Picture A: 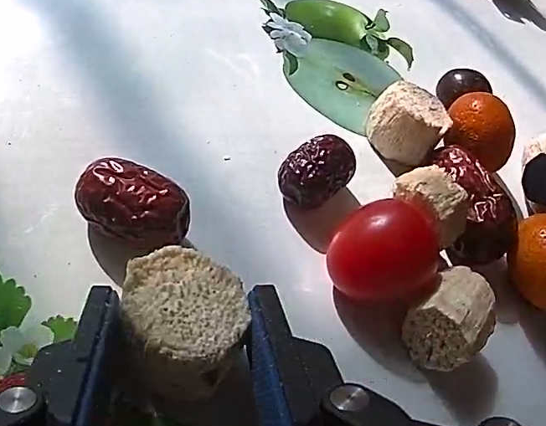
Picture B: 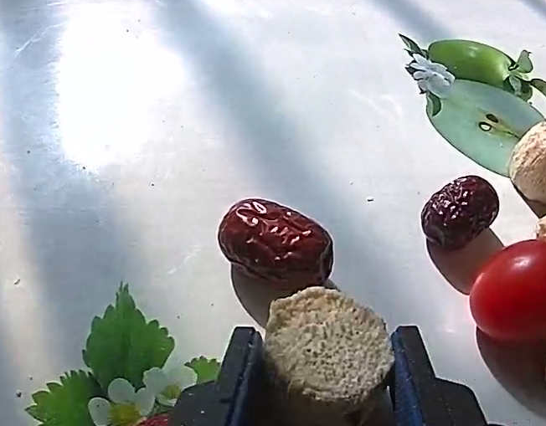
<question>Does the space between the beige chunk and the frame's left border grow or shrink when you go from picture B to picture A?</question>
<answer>Shrink.</answer>
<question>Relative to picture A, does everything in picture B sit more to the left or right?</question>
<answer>Right.</answer>
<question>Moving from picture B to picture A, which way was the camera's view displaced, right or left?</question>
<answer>Right.</answer>
